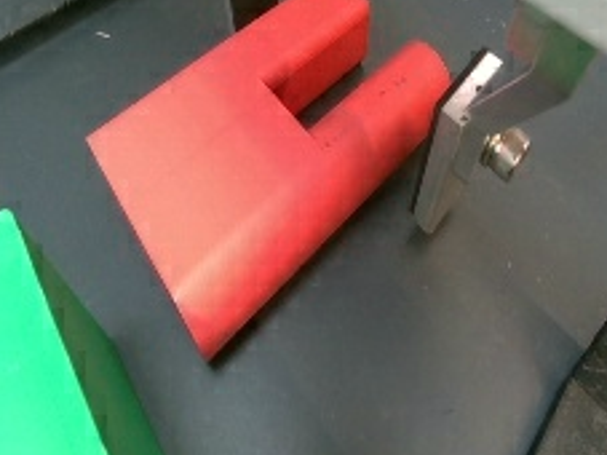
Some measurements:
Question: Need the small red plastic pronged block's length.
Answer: 0.099 meters.

